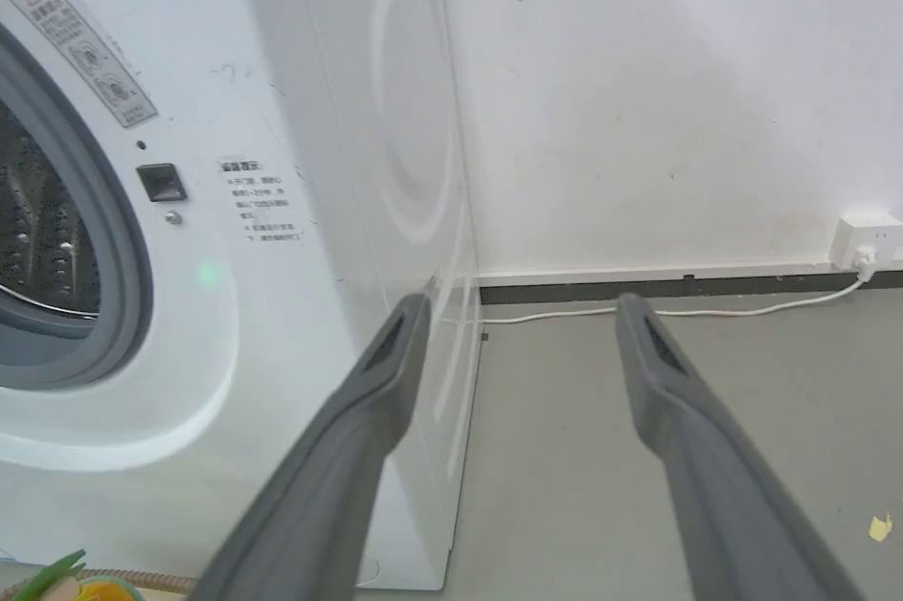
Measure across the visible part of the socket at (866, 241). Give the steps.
Real size ≈ 11.1 cm
Opposite edges: (833, 241), (900, 241)
Size in the image = 900 − 833 = 67 px
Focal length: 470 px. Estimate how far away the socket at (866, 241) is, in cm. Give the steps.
Distance from the camera = focal length × real size ÷ size in the image = 470 × 11.1 ÷ 67 = 77.9 cm
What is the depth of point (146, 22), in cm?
20.3
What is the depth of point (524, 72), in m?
0.708
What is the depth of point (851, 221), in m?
0.806
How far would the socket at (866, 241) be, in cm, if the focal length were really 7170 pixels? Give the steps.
Distance from the camera = focal length × real size ÷ size in the image = 7170 × 11.1 ÷ 67 = 1187.9 cm
